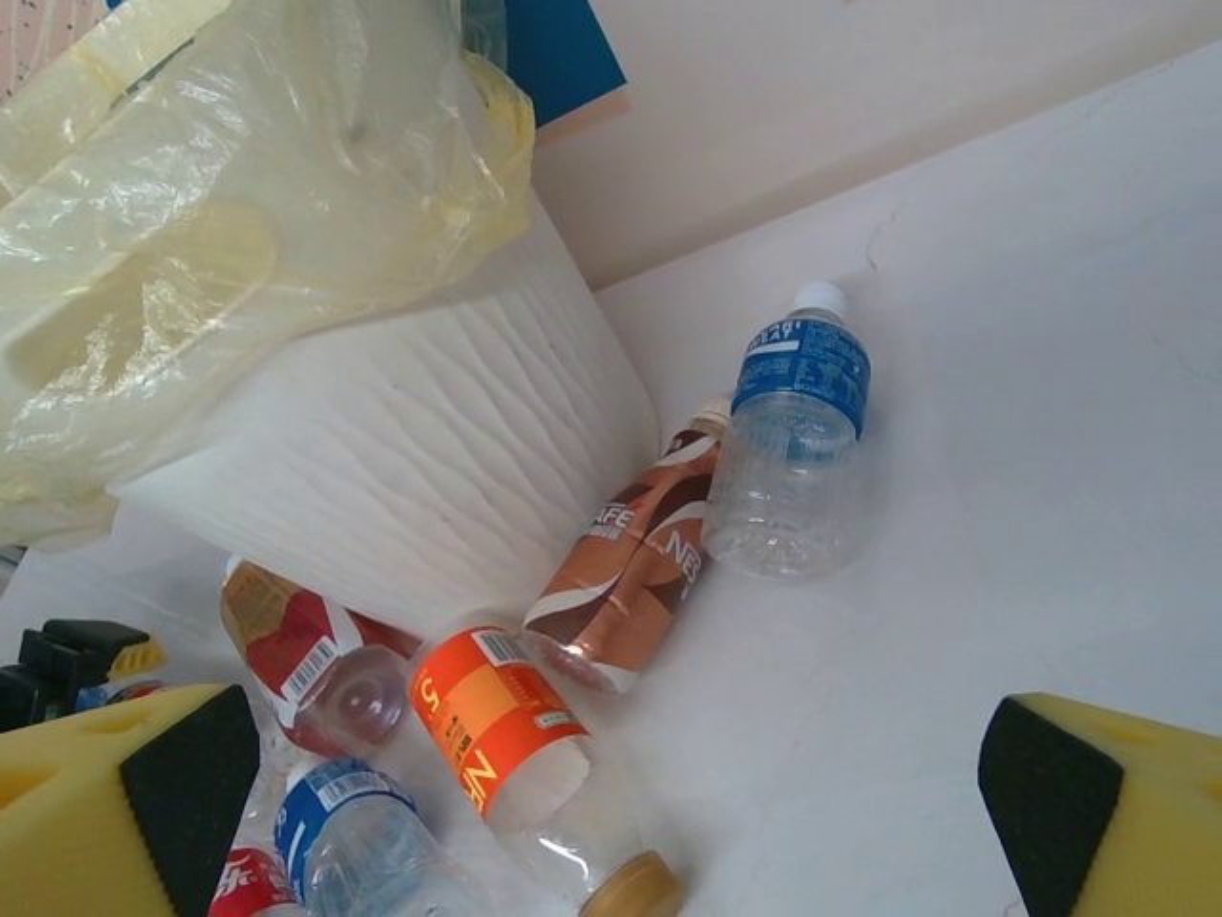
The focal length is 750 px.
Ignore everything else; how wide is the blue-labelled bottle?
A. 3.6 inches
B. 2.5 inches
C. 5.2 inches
B
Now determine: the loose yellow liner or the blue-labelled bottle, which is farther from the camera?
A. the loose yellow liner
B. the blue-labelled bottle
B
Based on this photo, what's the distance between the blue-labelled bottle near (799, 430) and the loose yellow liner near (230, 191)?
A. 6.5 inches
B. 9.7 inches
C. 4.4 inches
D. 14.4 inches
B
